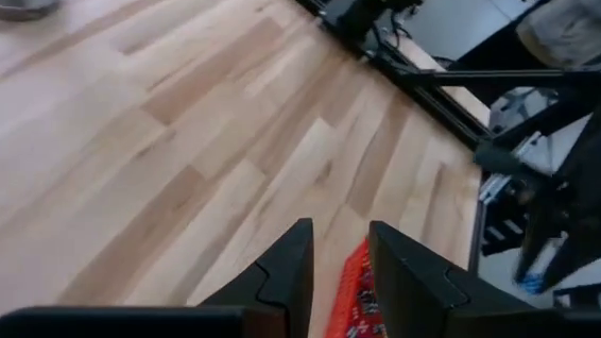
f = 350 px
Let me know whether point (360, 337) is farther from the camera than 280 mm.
yes
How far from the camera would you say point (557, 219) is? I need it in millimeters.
around 266 mm
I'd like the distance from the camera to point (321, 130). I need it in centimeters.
around 50.6 cm
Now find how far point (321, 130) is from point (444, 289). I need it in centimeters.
around 45.1 cm
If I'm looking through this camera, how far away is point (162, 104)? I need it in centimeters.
around 40.5 cm
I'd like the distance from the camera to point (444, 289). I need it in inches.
around 2.4 in
